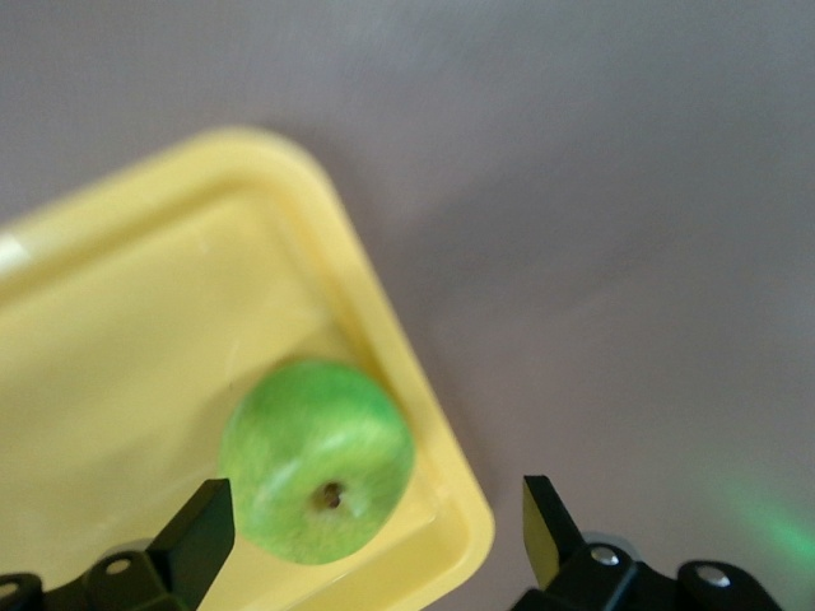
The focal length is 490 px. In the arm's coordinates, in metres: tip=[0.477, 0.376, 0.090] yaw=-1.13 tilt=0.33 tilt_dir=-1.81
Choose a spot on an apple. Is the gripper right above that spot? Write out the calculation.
Apple: at (316, 462)
Spot straight below the gripper: (364, 446)
Offset right in the image ≈ -0.018 m
Offset up in the image ≈ -0.001 m
Image right, in the arm's axes = (cos(yaw), sin(yaw)) = (cos(-1.13), sin(-1.13)) = (0.427, -0.904)
Image up, in the arm's axes = (-sin(yaw), cos(yaw)) = (0.904, 0.427)
Move = offset right × image right + offset up × image up = -0.018 × (0.427, -0.904) + (-0.001) × (0.904, 0.427) = (-0.009, 0.016) m
Goal = tip + move = (0.477, 0.376) + (-0.009, 0.016) = (0.468, 0.392) m
Length of the move = √((-0.009)² + 0.016²) = 0.018 m
Lined up (within 0.02 m)? 0.018 < 0.02, so yes
